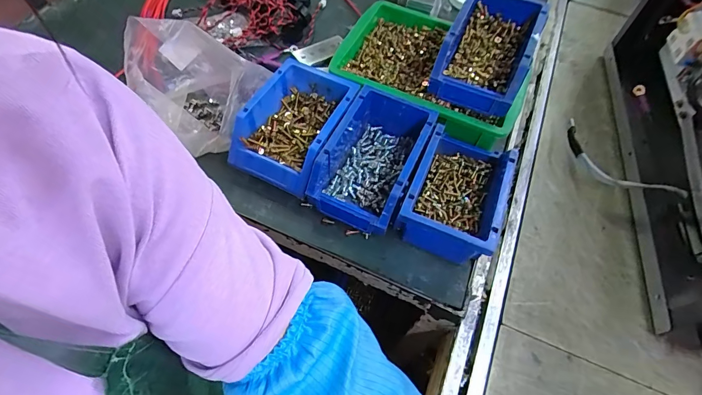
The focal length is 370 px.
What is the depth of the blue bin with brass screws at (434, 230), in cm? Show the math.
Opposite edges: (475, 147), (438, 256)
True span: about 13.7 cm
Apparent span = sqrt((475 - 438)^2 + (256 - 147)^2) = 115 px
Depth = focal length * true span / apparent span = 370 * 13.7 / 115 = 44.1 cm
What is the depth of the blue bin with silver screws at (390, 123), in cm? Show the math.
Opposite edges: (396, 98), (340, 222)
True span: about 16.8 cm
Apparent span = sqrt((396 - 340)^2 + (222 - 98)^2) = 136 px
Depth = focal length * true span / apparent span = 370 * 16.8 / 136 = 45.7 cm
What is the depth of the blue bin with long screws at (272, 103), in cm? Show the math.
Opposite edges: (315, 68), (258, 178)
True span: about 15.8 cm
Apparent span = sqrt((315 - 258)^2 + (178 - 68)^2) = 124 px
Depth = focal length * true span / apparent span = 370 * 15.8 / 124 = 47.1 cm
